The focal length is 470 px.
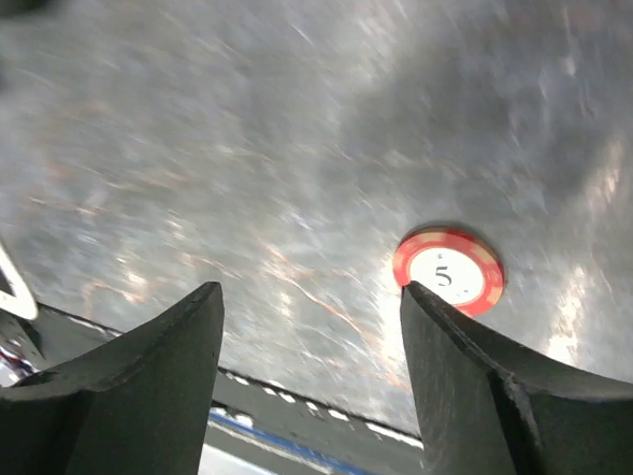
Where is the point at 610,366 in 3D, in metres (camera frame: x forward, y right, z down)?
(0.163, 0.104, 0.046)

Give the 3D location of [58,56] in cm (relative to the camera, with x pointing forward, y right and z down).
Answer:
(19.0, -10.7, -7.5)

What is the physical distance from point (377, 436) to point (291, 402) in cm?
5.5

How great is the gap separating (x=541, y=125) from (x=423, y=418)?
84 mm

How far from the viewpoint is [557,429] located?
0.178 ft

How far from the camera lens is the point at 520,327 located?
170 millimetres

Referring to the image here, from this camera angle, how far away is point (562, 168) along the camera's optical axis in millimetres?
129

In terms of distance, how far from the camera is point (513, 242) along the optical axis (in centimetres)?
15.0

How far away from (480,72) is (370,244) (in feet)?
0.25

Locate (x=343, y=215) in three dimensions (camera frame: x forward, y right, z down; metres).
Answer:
(0.175, 0.010, -0.008)

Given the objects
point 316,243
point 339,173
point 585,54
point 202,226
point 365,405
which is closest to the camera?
point 585,54

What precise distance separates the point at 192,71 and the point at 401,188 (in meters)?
0.09

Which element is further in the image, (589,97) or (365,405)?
(365,405)

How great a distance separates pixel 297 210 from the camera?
184 millimetres

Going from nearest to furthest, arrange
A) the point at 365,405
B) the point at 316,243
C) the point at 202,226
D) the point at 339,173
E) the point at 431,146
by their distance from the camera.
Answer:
the point at 431,146 → the point at 339,173 → the point at 316,243 → the point at 202,226 → the point at 365,405

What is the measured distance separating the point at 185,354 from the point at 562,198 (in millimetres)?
112

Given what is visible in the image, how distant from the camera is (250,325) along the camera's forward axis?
250 mm

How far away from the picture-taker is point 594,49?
0.11m

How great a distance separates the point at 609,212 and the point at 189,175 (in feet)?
0.51

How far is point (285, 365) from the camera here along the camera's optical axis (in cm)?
26.0

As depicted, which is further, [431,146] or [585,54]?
[431,146]

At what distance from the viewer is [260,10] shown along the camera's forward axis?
140 mm

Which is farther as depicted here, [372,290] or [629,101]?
[372,290]
